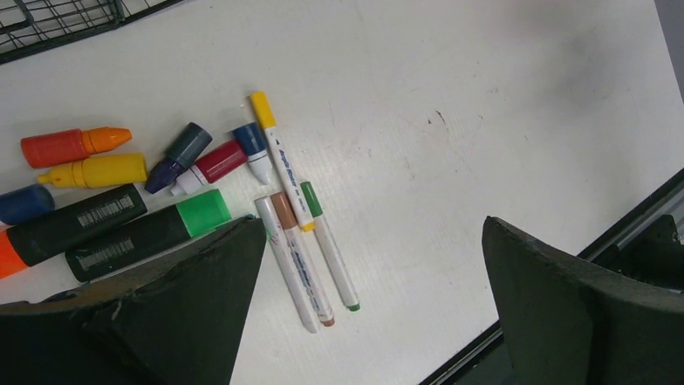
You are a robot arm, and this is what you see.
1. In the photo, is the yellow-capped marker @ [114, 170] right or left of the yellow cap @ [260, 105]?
Left.
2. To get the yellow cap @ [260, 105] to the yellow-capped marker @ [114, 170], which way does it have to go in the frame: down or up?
Down.
